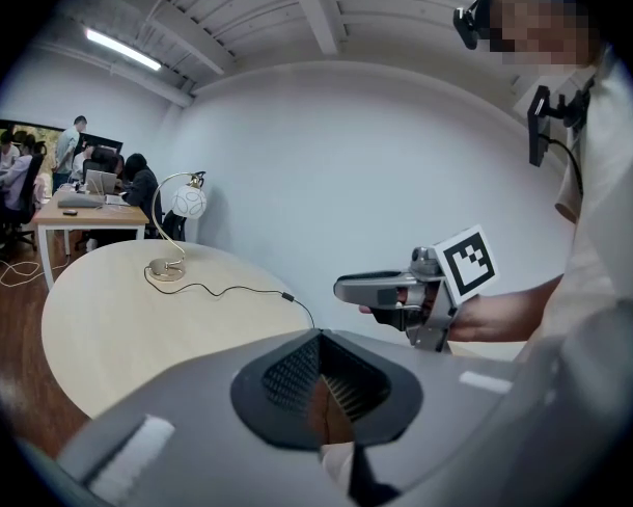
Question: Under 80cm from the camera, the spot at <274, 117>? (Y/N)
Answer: N

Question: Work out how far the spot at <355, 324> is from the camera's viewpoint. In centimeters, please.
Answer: Estimated at 110.0cm.

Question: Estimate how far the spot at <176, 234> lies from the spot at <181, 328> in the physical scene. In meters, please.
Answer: It comes to 1.338m.

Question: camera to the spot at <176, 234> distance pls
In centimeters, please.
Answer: 118.5cm from the camera.

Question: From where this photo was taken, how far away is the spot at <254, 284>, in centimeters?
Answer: Approximately 72.3cm.

